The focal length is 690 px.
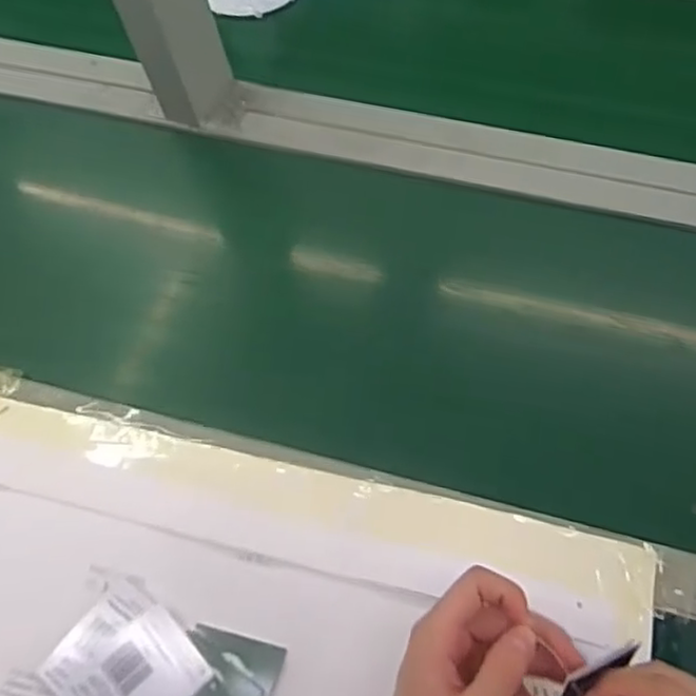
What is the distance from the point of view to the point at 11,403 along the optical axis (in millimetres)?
602

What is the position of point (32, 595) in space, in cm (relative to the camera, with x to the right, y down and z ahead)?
(-20.6, 16.4, 52.0)

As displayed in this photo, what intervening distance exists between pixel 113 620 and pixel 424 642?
21.6cm

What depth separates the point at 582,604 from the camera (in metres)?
0.451

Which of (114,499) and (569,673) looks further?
(114,499)

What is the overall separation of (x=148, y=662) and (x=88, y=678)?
3.6 centimetres

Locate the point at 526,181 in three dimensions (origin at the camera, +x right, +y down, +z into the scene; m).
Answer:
(0.203, -0.187, 0.741)

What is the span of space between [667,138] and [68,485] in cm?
104.7

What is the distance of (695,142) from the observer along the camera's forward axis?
1.107 metres

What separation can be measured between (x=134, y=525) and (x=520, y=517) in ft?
0.889

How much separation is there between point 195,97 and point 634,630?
24.94 inches

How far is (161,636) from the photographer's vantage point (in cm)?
48.4

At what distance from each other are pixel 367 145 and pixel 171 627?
0.480 meters

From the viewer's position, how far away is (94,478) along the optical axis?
0.542 m

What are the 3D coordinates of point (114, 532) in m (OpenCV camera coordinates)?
(-0.157, 0.126, 0.527)

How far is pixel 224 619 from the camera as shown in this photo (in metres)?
0.488

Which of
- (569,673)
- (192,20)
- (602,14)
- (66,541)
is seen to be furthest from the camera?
(602,14)

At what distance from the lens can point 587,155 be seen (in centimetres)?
71.3

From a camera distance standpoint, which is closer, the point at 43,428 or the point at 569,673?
the point at 569,673

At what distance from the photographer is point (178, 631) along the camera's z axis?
0.485 meters

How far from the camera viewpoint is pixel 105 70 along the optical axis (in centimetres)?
113.3

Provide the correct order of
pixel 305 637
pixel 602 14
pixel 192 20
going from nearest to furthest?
pixel 305 637
pixel 192 20
pixel 602 14

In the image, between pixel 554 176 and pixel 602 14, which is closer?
pixel 554 176
